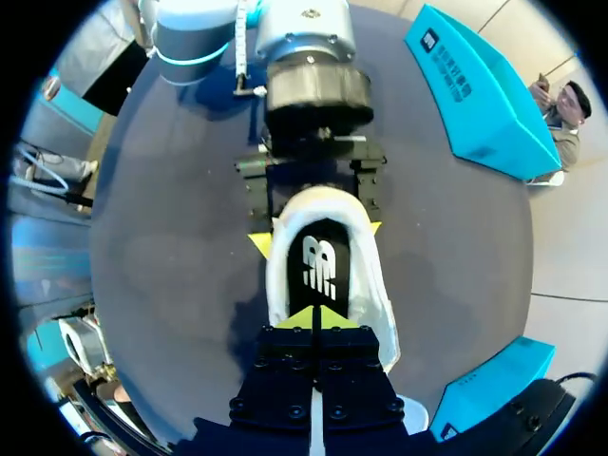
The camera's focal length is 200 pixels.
In terms of distance to the camera, between pixel (457, 126) and the insole at (319, 261) the larger belongs to pixel (457, 126).
For pixel (199, 175) versus pixel (282, 333), the deeper object is pixel (199, 175).
Of the pair pixel (309, 277) and pixel (439, 156), the one farther out is pixel (439, 156).
From the viewpoint of this photo, pixel (406, 393) is 8.7 inches away.
